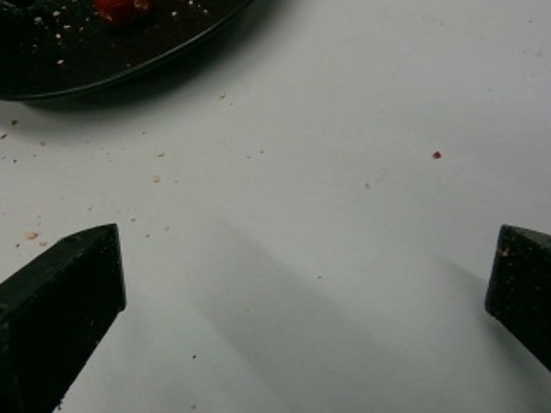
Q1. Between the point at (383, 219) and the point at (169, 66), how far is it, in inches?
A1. Around 5.5 inches

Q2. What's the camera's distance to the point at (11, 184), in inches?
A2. Around 6.7 inches

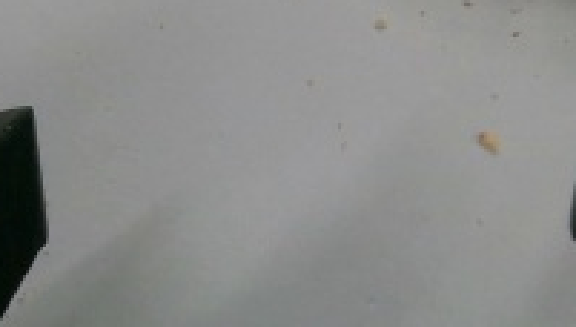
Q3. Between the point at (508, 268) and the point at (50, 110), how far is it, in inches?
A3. Around 4.1 inches

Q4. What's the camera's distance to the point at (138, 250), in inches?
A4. Around 4.9 inches

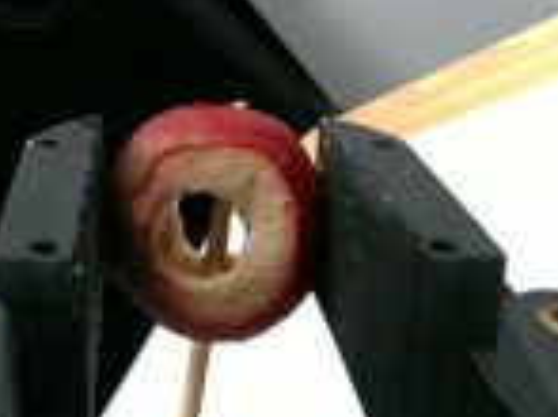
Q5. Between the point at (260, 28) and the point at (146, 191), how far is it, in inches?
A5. Around 61.7 inches

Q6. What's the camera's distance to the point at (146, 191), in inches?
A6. Around 4.1 inches

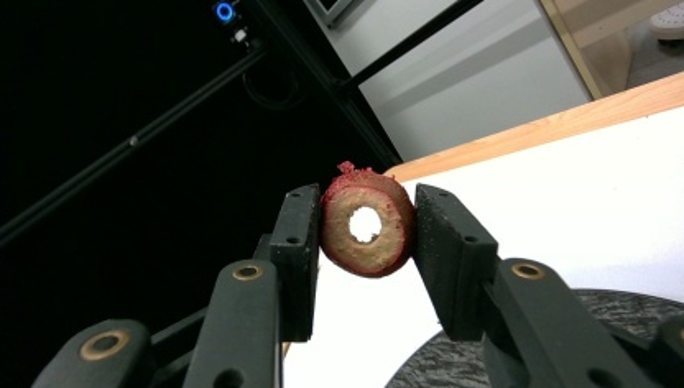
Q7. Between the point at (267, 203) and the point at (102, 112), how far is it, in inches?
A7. Around 24.0 inches

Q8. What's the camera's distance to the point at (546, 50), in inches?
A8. Around 48.2 inches

